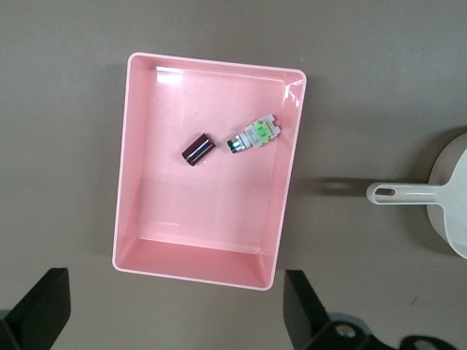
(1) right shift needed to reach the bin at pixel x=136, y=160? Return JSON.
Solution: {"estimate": false}
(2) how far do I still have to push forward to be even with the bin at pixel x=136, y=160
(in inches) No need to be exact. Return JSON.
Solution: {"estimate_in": 16}
